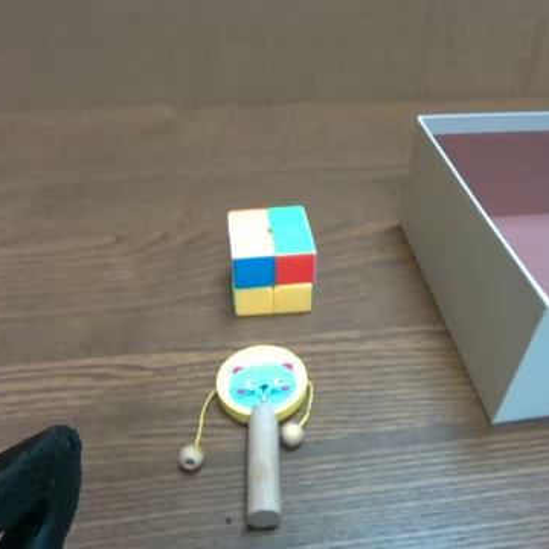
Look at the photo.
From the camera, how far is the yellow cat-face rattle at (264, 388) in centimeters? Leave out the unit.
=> 27
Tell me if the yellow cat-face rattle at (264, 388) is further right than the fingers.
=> No.
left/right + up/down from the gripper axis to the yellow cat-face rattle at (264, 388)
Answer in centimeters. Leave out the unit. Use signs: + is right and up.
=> -3, -10
